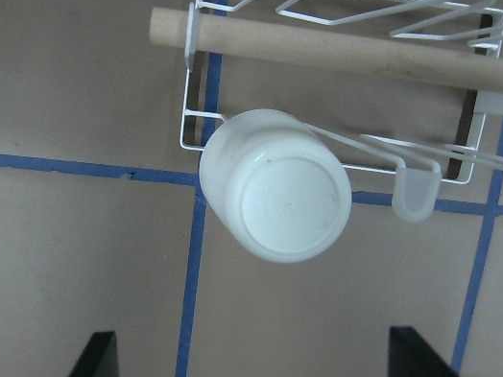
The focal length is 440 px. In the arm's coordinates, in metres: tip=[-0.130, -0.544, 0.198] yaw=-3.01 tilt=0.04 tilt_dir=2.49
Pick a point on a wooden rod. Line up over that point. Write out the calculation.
Wooden rod: pixel (340, 48)
Spot straight below the gripper: (225, 220)
Offset right in the picture: about 0.038 m
Offset up in the picture: about 0.106 m
Picture right, in the arm's axes = (cos(yaw), sin(yaw)) = (cos(-3.01), sin(-3.01)) = (-0.991, -0.131)
Picture up, in the arm's axes = (-sin(yaw), cos(yaw)) = (0.131, -0.991)
Move = offset right * picture right + offset up * picture up = 0.038 * (-0.991, -0.131) + 0.106 * (0.131, -0.991) = (-0.024, -0.110) m
Target = tip + move = (-0.130, -0.544) + (-0.024, -0.110) = (-0.154, -0.654) m
Distance to move = sqrt((-0.024)^2 + (-0.110)^2) = 0.113 m
Lined up before the move (within 0.02 m)? 0.113 >= 0.02, so no
